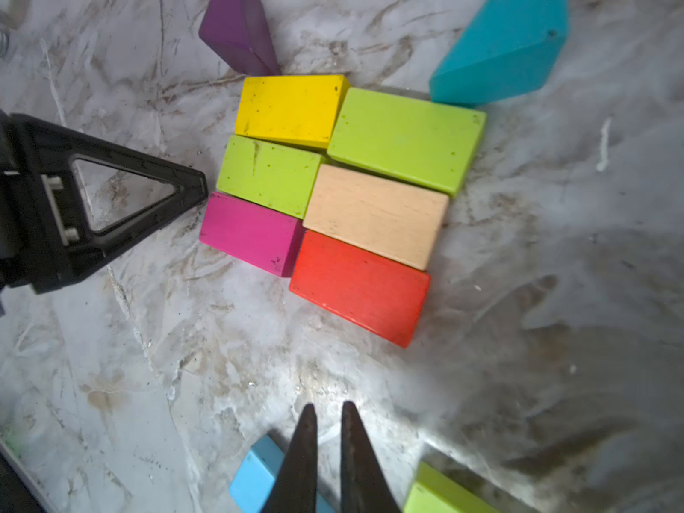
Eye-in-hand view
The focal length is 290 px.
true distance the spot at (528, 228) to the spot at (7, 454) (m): 0.449
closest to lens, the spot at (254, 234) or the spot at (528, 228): spot at (528, 228)
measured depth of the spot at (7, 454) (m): 0.256
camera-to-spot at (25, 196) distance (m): 0.106
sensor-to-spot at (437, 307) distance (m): 0.126
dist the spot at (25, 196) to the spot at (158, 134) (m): 0.112
